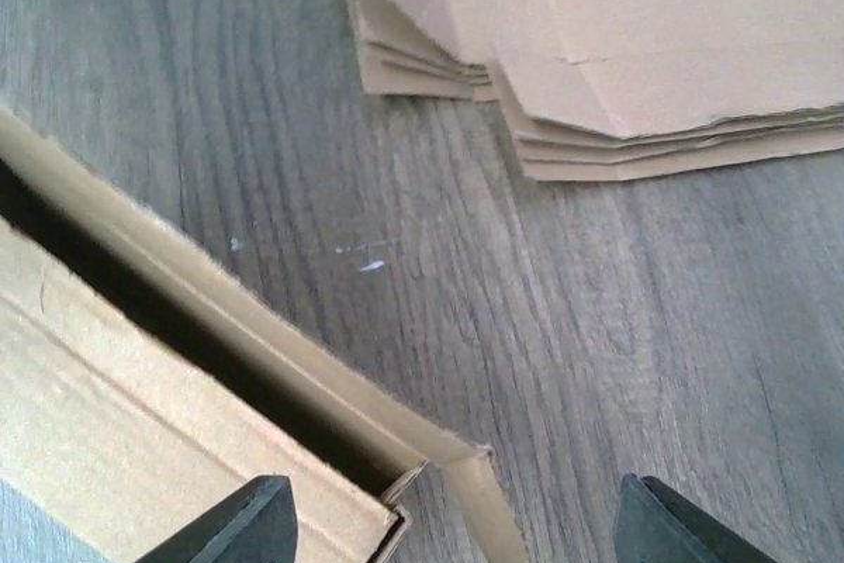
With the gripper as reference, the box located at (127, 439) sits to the left.
